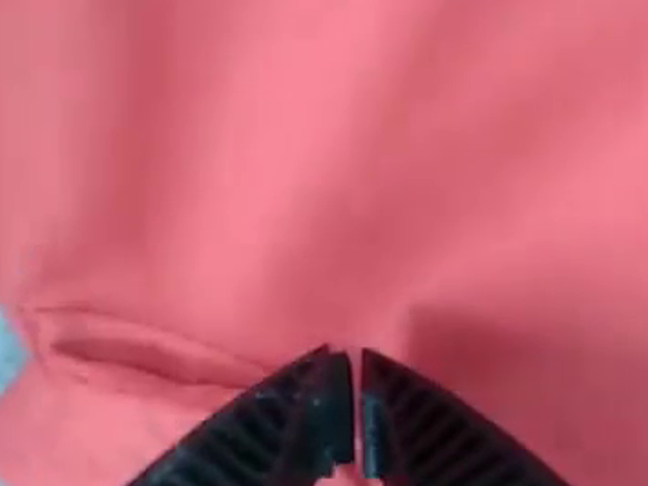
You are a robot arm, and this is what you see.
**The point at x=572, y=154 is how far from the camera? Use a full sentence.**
In camera coordinates, the point at x=572, y=154 has a depth of 0.118 m.

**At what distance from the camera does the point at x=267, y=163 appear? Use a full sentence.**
As far as I can tell, the point at x=267, y=163 is 0.127 m from the camera.

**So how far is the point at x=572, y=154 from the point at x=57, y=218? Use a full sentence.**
The distance from the point at x=572, y=154 to the point at x=57, y=218 is 0.081 m.

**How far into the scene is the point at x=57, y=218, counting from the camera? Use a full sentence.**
The range from the camera to the point at x=57, y=218 is 0.136 m.

